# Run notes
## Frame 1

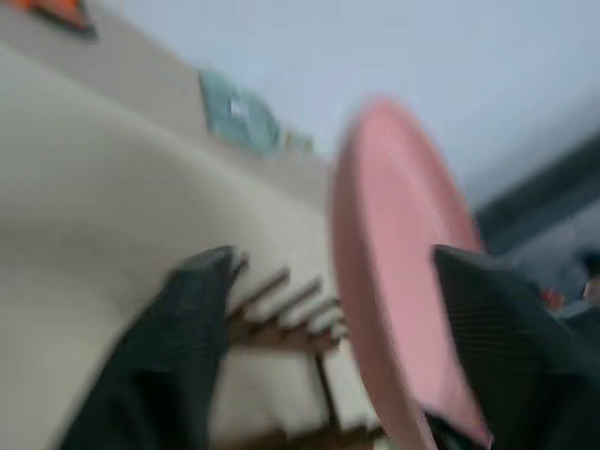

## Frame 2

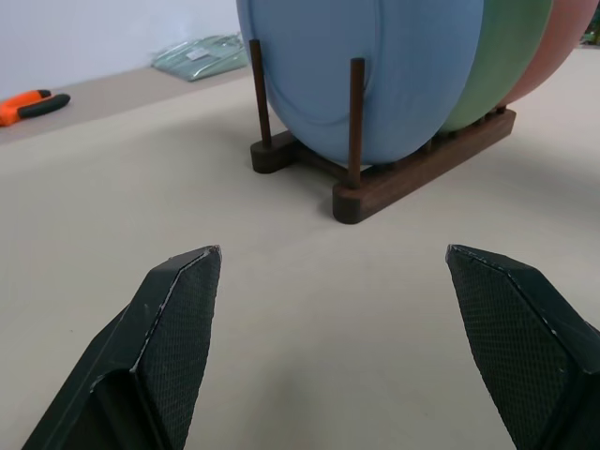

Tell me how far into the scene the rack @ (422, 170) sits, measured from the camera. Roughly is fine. 10 in
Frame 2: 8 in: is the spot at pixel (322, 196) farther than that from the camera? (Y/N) Y
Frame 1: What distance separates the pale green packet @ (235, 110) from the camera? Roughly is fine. 22 in
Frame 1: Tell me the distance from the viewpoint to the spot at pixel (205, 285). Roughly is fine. 3 in
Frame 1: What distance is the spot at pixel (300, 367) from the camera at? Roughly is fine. 14 in
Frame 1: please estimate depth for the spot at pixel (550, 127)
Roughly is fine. 36 in
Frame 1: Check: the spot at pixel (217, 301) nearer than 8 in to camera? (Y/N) Y
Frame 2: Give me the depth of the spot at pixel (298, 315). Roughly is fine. 7 in
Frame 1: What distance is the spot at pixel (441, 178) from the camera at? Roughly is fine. 11 in
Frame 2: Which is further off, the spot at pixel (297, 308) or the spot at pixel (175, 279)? The spot at pixel (297, 308)
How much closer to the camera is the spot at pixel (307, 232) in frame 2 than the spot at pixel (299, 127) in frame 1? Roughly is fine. 19 in
